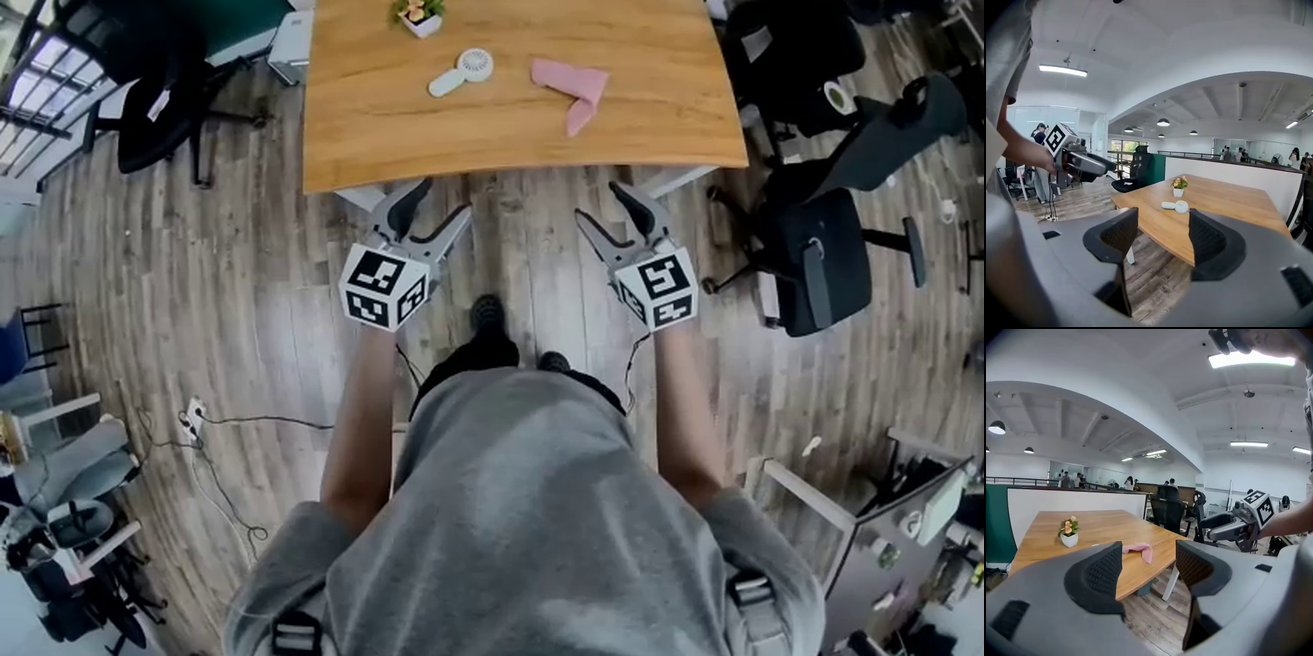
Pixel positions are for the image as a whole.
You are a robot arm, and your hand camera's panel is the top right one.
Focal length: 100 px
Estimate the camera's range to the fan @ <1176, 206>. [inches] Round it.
About 19 inches
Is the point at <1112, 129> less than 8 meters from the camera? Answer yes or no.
Yes
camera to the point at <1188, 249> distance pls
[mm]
About 249 millimeters
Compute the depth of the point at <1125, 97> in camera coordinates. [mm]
About 2622 millimeters
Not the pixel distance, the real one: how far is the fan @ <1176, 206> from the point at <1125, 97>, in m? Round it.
About 3.24 meters
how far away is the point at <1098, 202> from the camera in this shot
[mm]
About 1951 millimeters
